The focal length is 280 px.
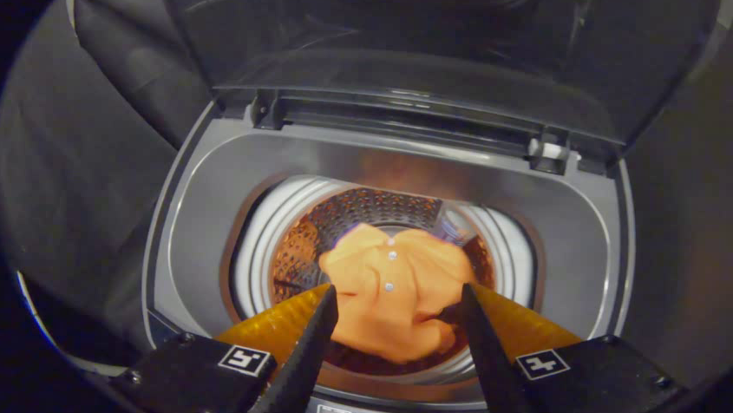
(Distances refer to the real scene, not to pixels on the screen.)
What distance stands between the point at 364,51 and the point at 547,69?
0.402 feet

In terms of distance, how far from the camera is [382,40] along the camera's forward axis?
14.5 centimetres

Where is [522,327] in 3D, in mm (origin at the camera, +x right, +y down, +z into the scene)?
(62, 61, 94)

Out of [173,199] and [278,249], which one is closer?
[173,199]

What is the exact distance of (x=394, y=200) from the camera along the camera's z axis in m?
0.26

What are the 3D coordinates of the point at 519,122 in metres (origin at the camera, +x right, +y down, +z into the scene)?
(0.104, -0.065, 0.163)

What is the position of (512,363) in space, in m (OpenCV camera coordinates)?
(0.046, 0.065, 0.071)

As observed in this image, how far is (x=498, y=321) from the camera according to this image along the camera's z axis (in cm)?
10.3

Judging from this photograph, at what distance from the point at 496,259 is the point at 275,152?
231 millimetres

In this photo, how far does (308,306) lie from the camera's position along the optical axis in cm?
12.9

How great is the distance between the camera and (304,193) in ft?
0.94

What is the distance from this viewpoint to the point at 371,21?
0.435 ft

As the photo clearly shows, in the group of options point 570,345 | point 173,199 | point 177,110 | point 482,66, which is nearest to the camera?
point 570,345

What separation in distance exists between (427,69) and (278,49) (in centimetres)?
11.0

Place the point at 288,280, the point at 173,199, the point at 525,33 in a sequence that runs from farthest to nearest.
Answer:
the point at 288,280 → the point at 173,199 → the point at 525,33

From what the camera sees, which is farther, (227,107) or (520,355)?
(227,107)

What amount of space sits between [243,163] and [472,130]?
0.20m

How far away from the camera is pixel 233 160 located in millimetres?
232

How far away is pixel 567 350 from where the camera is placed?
0.06m

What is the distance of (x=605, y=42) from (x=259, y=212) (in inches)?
13.13

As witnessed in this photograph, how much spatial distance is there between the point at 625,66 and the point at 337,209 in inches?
11.07

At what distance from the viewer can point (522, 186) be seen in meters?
0.18

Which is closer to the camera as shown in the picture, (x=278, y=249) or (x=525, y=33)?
(x=525, y=33)
